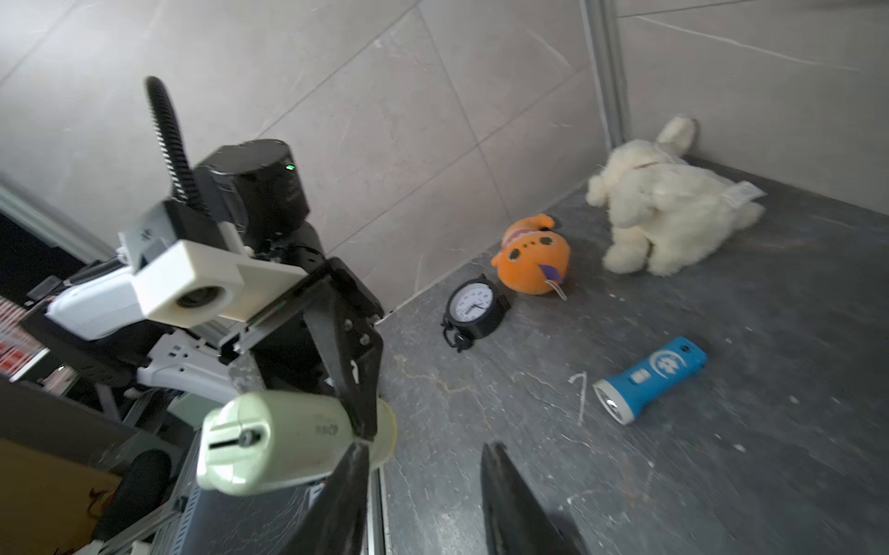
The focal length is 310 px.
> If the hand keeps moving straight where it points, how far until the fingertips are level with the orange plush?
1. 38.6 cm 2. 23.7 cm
1. 38.6 cm
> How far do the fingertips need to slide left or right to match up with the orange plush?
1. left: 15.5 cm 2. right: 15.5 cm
2. right: 15.5 cm
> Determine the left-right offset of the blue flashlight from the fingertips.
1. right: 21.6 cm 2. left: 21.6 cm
1. right: 21.6 cm
